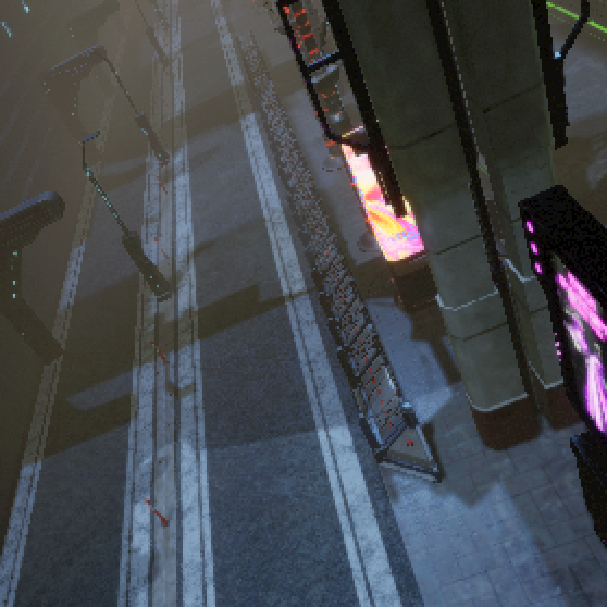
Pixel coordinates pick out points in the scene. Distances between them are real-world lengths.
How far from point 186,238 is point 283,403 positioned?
11383 millimetres

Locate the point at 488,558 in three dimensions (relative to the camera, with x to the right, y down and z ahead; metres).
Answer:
(3.18, 4.44, 11.73)

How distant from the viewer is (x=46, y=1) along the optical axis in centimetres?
4474

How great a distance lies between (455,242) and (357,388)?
6274mm

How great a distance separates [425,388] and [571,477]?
3945mm

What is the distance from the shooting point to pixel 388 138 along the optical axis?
997 cm

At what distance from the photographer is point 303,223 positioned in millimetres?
23249

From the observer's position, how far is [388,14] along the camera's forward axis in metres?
8.96

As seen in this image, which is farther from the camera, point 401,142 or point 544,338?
point 544,338

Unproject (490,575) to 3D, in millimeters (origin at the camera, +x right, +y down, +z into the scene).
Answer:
(3157, 4642, 11461)

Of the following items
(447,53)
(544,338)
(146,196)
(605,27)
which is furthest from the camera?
(146,196)

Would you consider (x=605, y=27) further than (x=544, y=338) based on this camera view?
Yes

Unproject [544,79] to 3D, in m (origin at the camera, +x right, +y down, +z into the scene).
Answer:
(3.24, -2.95, 10.03)

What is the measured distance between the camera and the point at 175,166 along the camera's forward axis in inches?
1297

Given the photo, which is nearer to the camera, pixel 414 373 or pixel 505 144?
pixel 505 144

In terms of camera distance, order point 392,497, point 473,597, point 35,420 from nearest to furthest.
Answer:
1. point 473,597
2. point 392,497
3. point 35,420

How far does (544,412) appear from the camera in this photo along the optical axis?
13520 millimetres

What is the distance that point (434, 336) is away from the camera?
55.1 ft

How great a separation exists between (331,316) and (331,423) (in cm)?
330

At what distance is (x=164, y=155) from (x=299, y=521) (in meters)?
23.2

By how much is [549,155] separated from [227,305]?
41.9ft

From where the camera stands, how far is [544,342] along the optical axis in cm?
1211

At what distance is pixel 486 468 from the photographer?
13226mm
